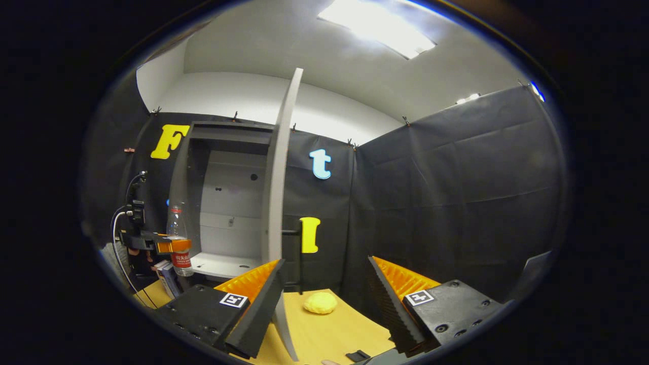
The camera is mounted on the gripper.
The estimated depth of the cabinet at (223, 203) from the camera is 26 inches.
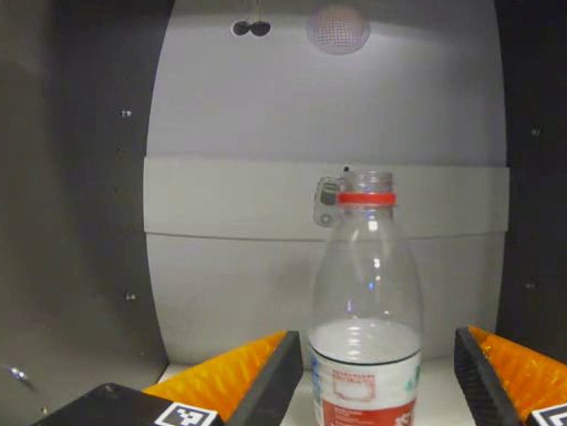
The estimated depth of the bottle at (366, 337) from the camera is 6 inches.
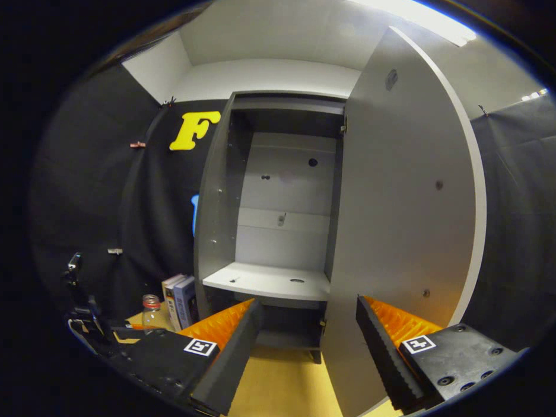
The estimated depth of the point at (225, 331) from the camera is 4 inches.
